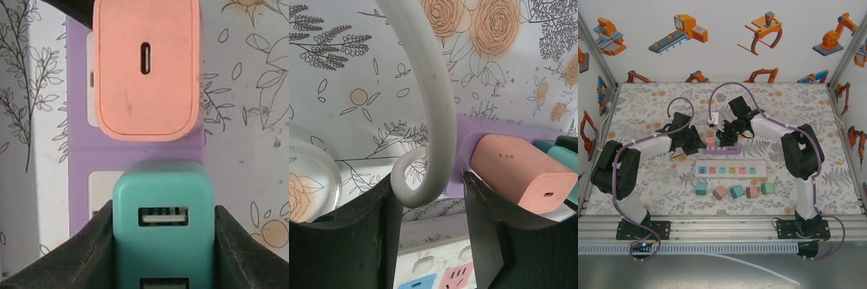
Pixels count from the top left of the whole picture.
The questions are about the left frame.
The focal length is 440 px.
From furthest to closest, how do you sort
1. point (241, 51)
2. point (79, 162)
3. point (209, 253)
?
point (241, 51) > point (79, 162) > point (209, 253)

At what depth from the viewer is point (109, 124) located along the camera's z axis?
113 millimetres

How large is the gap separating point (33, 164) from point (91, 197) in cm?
5.0

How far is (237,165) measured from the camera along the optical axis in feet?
0.61

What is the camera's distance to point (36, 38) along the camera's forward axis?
0.19 meters

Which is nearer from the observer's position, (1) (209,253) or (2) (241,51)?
(1) (209,253)

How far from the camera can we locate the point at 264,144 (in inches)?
7.23

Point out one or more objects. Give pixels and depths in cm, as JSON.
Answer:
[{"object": "pink plug", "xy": [147, 73], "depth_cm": 11.2}, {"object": "teal plug", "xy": [164, 242], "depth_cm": 10.8}]

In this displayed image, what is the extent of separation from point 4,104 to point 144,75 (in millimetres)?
101

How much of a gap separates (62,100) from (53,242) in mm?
62

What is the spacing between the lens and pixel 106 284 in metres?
0.09

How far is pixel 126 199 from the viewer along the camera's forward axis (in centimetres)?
10.9

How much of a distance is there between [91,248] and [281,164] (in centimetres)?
11.0

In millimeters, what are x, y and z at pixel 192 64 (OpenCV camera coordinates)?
(12, -20, 109)

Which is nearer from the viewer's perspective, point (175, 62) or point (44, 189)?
point (175, 62)

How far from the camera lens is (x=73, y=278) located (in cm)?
8.3

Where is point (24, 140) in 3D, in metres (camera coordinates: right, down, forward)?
(-0.051, -0.002, 0.193)

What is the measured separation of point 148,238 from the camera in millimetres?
108
